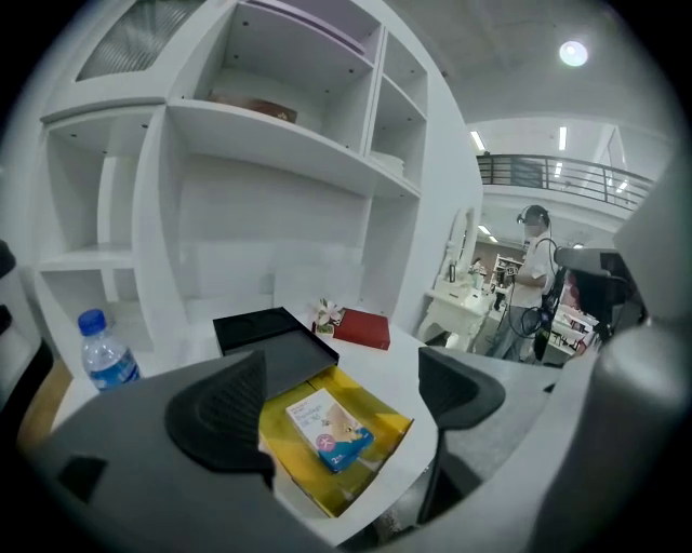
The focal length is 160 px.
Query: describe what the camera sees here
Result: A gripper's dark jaws are over a white desk with shelves, where a small box sits on a yellow tray near a black tray, a red box and a bottle, with a person standing in the background.
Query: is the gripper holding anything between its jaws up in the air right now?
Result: No, nothing lifted
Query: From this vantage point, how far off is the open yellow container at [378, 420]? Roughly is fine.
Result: approximately 23 centimeters
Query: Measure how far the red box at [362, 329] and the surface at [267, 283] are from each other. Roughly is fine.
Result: approximately 37 centimeters
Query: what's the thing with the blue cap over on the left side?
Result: A plastic water bottle
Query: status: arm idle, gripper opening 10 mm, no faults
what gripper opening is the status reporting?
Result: 10 mm
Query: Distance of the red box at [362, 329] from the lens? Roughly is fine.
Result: approximately 51 centimeters
